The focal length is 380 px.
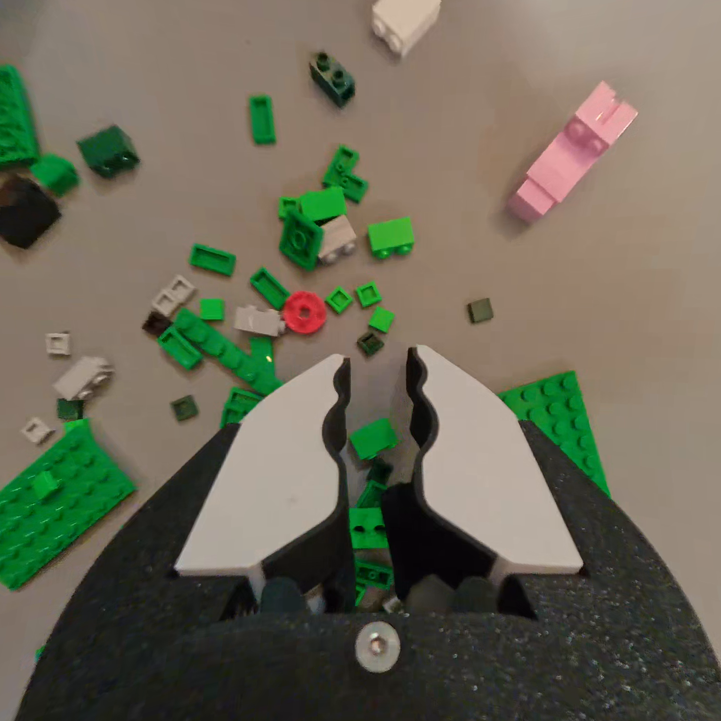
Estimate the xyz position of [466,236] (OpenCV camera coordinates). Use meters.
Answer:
(0.042, -0.048, 0.150)

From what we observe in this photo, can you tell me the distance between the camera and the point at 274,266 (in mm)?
153

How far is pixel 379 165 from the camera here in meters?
0.152

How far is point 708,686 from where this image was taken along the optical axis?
0.044 metres

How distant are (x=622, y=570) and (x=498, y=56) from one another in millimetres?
176

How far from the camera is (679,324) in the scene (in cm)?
14.5

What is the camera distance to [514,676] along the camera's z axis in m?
0.043

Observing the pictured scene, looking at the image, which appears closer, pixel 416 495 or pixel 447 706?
pixel 447 706

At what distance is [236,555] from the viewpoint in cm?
6.4

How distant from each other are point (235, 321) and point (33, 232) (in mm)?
82

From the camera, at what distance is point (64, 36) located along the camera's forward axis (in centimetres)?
15.7

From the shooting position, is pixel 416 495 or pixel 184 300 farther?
pixel 184 300

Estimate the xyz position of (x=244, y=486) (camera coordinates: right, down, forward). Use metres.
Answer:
(-0.023, 0.026, 0.077)

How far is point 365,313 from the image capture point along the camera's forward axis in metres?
0.151

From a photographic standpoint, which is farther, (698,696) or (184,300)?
(184,300)

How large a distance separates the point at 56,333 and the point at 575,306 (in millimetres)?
201

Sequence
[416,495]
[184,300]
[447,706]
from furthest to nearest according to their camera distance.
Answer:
[184,300] → [416,495] → [447,706]

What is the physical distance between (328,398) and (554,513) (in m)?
0.060

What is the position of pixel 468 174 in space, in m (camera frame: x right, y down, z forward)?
(0.042, -0.071, 0.150)

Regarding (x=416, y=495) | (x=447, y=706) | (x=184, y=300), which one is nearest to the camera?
(x=447, y=706)

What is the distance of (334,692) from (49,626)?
0.179m

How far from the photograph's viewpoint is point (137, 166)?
0.156 m

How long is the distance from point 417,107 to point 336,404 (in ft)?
0.403
